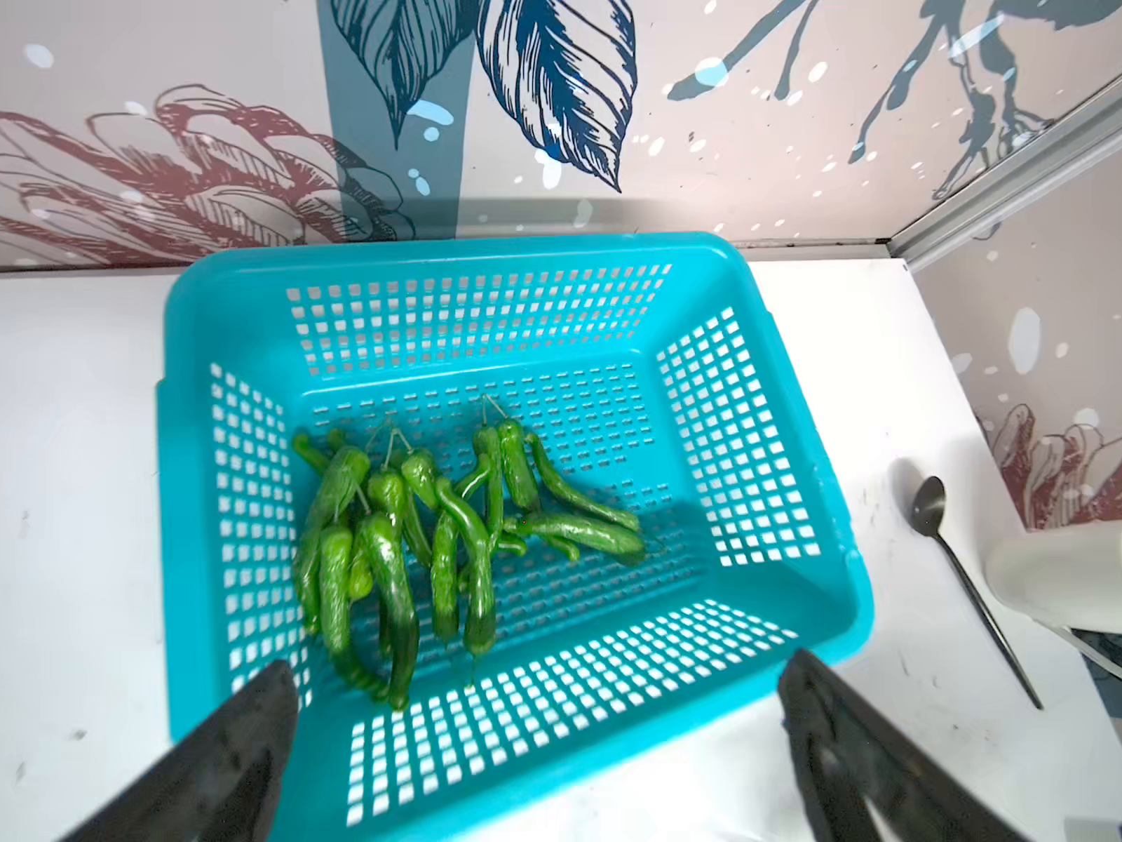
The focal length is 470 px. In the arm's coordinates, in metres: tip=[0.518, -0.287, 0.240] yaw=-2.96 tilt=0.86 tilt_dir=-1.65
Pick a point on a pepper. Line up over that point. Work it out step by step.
Pepper: at (375, 530)
Spot straight below the gripper: (430, 627)
Gap right in the image ≈ -0.037 m
Gap up in the image ≈ 0.048 m
Image right, in the arm's axes = (cos(yaw), sin(yaw)) = (cos(-2.96), sin(-2.96)) = (-0.984, -0.181)
Image up, in the arm's axes = (-sin(yaw), cos(yaw)) = (0.181, -0.984)
Move = gap right × image right + gap up × image up = -0.037 × (-0.984, -0.181) + 0.048 × (0.181, -0.984) = (0.045, -0.041) m
Goal = tip + move = (0.518, -0.287) + (0.045, -0.041) = (0.563, -0.328) m
Length of the move = √(0.045² + (-0.041)²) = 0.061 m
Lined up to begin with (within 0.02 m)? 0.061 ≥ 0.02, so no
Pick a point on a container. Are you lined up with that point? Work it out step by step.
Container: at (618, 337)
Spot straight below the gripper: (430, 627)
Gap right in the image ≈ 0.137 m
Gap up in the image ≈ 0.204 m
Image right, in the arm's axes = (cos(yaw), sin(yaw)) = (cos(-2.96), sin(-2.96)) = (-0.984, -0.181)
Image up, in the arm's axes = (-sin(yaw), cos(yaw)) = (0.181, -0.984)
Move = gap right × image right + gap up × image up = 0.137 × (-0.984, -0.181) + 0.204 × (0.181, -0.984) = (-0.098, -0.226) m
Goal = tip + move = (0.518, -0.287) + (-0.098, -0.226) = (0.420, -0.513) m
Length of the move = √((-0.098)² + (-0.226)²) = 0.246 m
Lined up (within 0.02 m)? 0.246 ≥ 0.02, so no
